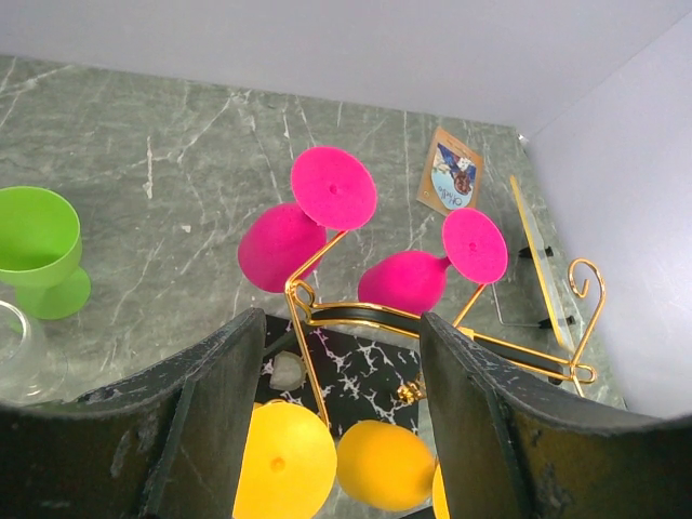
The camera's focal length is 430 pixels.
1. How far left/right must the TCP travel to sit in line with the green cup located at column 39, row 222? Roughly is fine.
Left 30 cm.
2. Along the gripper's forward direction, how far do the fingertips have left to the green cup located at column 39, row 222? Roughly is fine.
20 cm.
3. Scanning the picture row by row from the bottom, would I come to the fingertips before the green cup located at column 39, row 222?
Yes.
